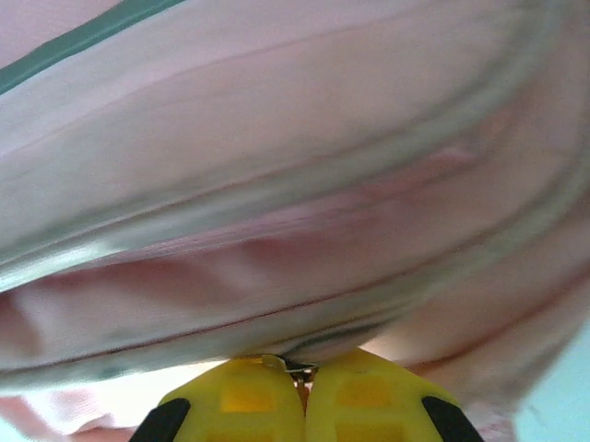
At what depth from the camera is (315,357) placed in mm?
78

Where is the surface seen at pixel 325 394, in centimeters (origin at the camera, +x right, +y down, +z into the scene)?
(0.6, 3.1, 6.6)

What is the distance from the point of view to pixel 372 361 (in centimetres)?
7.6

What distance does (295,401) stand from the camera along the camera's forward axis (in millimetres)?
62

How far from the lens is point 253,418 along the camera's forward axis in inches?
2.29

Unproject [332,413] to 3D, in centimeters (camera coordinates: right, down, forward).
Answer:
(0.6, 3.1, 5.9)

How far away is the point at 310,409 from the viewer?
60 mm

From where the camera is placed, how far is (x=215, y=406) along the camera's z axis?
62 millimetres

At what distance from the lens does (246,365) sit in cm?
7.5

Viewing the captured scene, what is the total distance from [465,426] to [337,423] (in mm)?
19

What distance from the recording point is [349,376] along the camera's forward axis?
71 mm

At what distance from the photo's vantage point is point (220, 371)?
2.88 inches

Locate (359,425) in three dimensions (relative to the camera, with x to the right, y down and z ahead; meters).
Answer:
(0.010, 0.032, 0.058)
